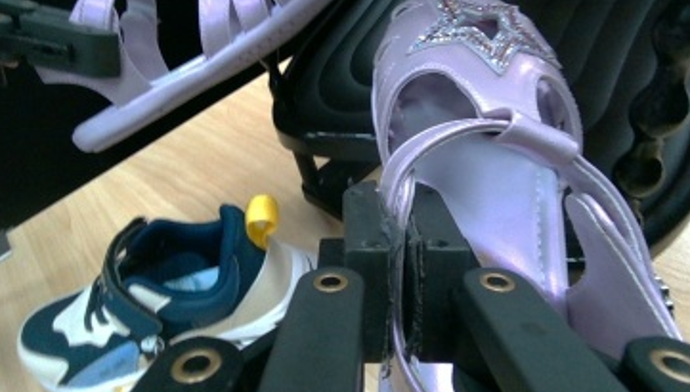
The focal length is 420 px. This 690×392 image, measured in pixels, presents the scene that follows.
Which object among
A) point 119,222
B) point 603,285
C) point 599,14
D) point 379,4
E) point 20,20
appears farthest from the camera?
point 119,222

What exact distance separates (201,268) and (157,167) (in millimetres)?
255

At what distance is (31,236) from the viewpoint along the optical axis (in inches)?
17.90

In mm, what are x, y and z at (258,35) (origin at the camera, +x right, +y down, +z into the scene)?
(-44, -82, 212)

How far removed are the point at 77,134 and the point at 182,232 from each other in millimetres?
90

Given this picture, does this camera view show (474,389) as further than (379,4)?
No

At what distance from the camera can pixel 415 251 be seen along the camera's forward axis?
0.083 m

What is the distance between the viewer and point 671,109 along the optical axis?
127 millimetres

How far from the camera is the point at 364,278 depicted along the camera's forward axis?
0.261 ft

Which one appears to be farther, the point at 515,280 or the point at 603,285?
the point at 603,285

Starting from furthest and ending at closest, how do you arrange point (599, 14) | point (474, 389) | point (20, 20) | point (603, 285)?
point (599, 14) → point (20, 20) → point (603, 285) → point (474, 389)

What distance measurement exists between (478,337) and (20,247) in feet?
1.731

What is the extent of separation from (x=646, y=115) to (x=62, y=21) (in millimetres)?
247

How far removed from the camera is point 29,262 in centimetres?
42.3

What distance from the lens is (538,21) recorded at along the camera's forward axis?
0.248 m

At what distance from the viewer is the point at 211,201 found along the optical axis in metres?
0.429

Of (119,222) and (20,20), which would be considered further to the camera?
(119,222)

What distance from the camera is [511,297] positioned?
2.64 inches

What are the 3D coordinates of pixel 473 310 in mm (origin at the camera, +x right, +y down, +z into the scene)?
(21, 19, 68)

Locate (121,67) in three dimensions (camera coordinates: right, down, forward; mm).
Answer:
(-114, -65, 212)

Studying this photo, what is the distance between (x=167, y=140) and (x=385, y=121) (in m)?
0.461

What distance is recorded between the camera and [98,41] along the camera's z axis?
19.7 centimetres

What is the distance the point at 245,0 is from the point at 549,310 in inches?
7.91
